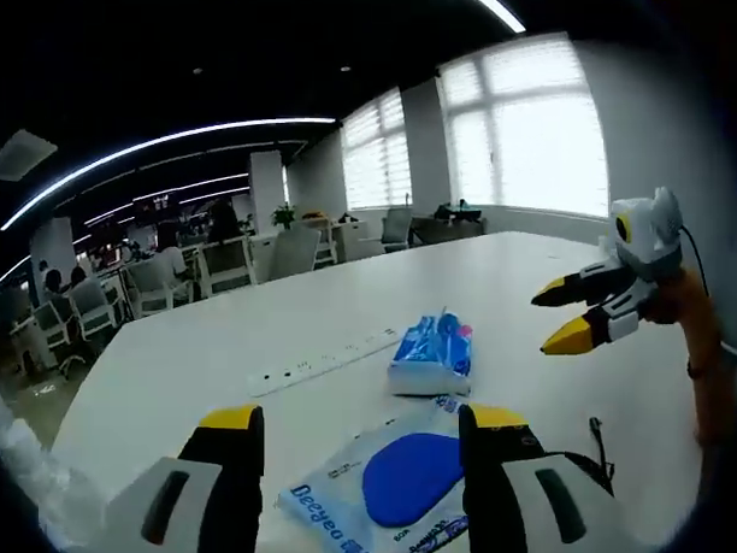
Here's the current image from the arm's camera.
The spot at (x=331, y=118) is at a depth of 409 cm.
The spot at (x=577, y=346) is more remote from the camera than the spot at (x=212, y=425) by 9 cm.
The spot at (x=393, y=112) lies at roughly 325 cm from the camera.
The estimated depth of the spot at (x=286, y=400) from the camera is 30 cm.
